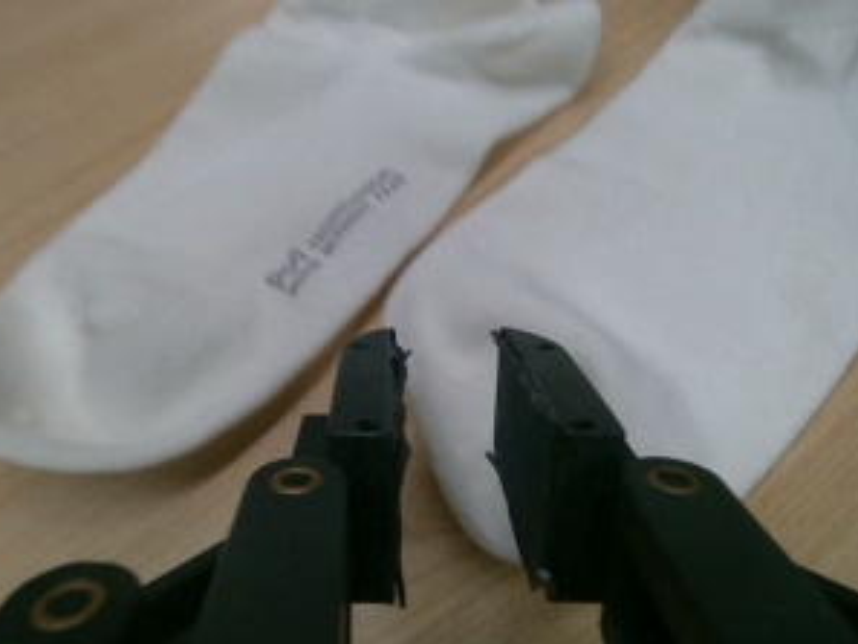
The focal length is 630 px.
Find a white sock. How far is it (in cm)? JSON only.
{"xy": [706, 246], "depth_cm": 13.6}
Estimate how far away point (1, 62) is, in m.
0.201
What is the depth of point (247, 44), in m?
0.173
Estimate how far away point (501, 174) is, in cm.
15.9
